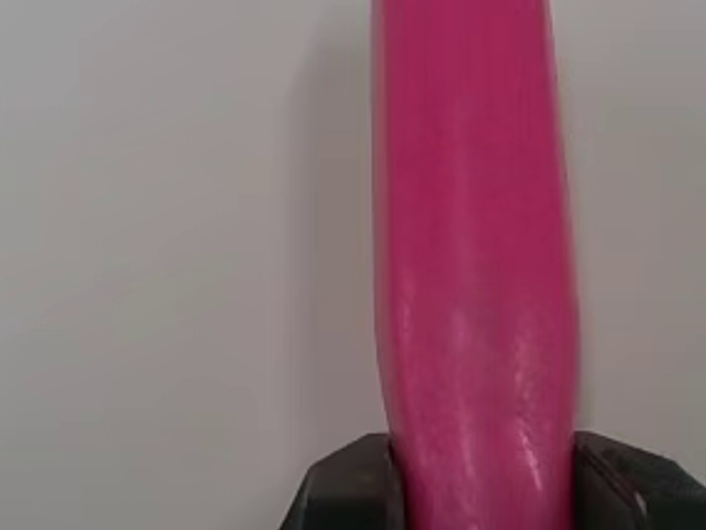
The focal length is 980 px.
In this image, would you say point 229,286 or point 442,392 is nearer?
point 442,392

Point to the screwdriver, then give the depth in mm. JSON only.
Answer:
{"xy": [464, 224], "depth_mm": 94}

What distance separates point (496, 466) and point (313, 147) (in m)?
0.058

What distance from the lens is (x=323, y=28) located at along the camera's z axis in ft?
0.451

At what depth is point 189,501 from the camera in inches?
4.14

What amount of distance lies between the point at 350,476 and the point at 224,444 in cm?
3.1

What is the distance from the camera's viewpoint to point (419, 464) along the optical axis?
8.5 centimetres

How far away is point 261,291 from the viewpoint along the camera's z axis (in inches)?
4.65

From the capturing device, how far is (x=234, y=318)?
0.117m

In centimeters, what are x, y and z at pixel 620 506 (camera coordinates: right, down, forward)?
(2.1, 1.9, 7.4)

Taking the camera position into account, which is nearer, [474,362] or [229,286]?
[474,362]

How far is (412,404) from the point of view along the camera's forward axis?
8.8 centimetres

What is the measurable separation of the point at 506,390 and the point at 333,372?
0.030 meters

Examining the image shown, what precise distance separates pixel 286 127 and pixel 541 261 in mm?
48

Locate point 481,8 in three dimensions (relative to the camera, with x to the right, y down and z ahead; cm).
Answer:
(1.4, -2.7, 10.6)

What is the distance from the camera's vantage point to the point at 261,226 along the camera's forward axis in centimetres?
12.3

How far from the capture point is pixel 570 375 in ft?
0.294
